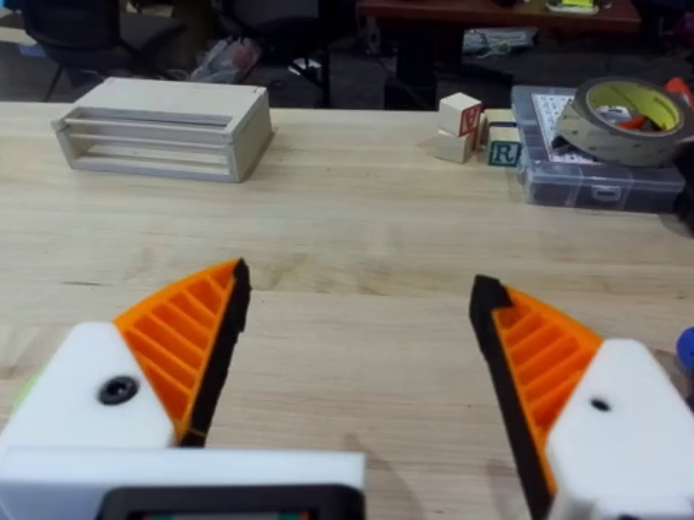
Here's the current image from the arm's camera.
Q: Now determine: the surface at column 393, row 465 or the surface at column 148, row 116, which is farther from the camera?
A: The surface at column 148, row 116
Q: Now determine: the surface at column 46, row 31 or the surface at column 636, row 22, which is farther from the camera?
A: The surface at column 46, row 31
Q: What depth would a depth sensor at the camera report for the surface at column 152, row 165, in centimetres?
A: 52.4 cm
